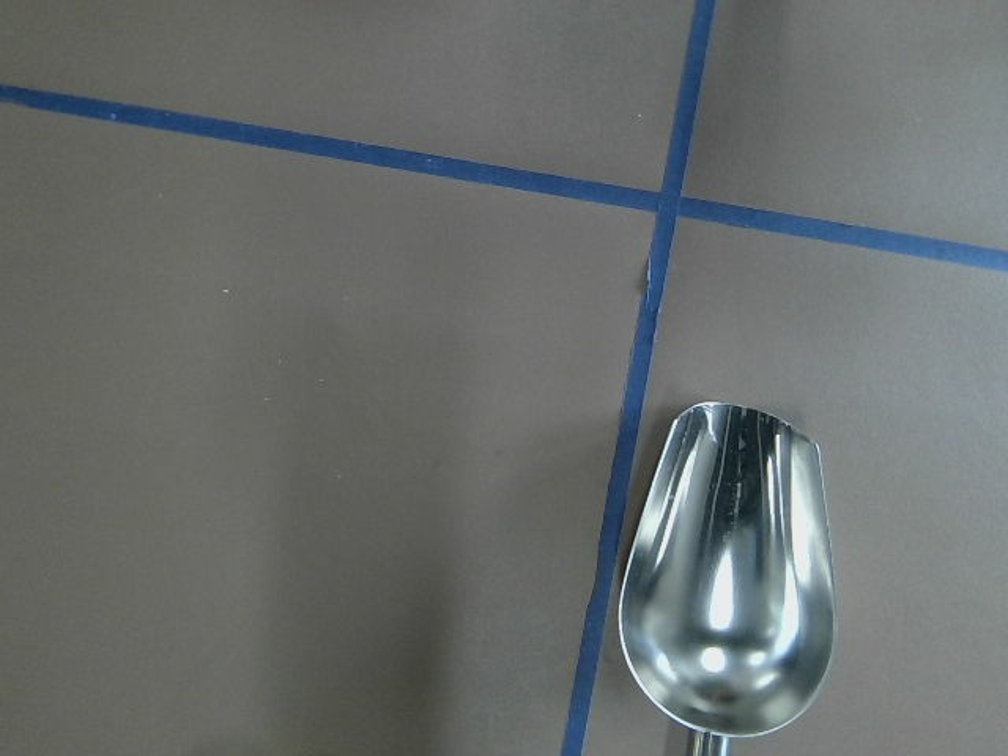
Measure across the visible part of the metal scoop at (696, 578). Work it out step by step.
True span ≈ 9.9 cm
Opposite edges: (622, 578), (832, 578)
Apparent span = 832 - 622 = 210 px
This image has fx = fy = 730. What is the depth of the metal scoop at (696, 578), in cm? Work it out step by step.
Distance from the camera = focal length × true span / apparent span = 730 × 9.9 / 210 = 34.4 cm
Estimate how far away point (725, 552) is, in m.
0.348
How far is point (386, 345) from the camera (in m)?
0.369
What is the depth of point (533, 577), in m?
0.367
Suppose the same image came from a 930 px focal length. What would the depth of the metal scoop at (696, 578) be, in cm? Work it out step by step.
Distance from the camera = focal length × true span / apparent span = 930 × 9.9 / 210 = 43.8 cm
